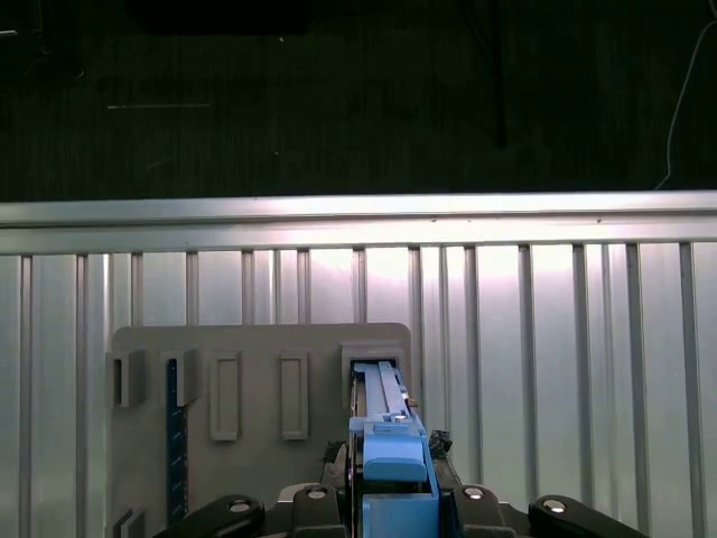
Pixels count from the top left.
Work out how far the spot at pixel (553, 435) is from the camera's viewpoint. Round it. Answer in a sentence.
Relative to the camera, the spot at pixel (553, 435) sits at a depth of 32 cm.

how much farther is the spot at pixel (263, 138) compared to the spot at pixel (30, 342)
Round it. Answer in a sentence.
The spot at pixel (263, 138) is farther from the camera than the spot at pixel (30, 342) by 81 cm.

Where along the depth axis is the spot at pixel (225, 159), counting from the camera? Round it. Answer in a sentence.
Looking through the camera, the spot at pixel (225, 159) is about 112 cm away.

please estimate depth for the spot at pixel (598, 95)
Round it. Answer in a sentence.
From the lens, the spot at pixel (598, 95) is about 115 cm away.

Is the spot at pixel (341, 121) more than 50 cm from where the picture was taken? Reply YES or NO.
YES

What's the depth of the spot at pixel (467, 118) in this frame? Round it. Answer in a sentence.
The depth at the spot at pixel (467, 118) is 113 cm.

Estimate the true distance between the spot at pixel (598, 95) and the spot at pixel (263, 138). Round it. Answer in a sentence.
Measured point to point, the spot at pixel (598, 95) and the spot at pixel (263, 138) are 87 cm apart.

